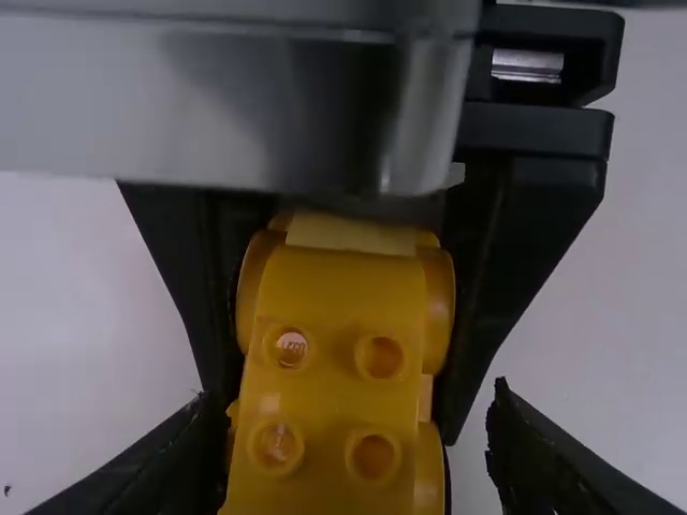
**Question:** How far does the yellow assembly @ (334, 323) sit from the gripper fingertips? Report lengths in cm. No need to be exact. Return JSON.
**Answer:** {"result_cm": 3}

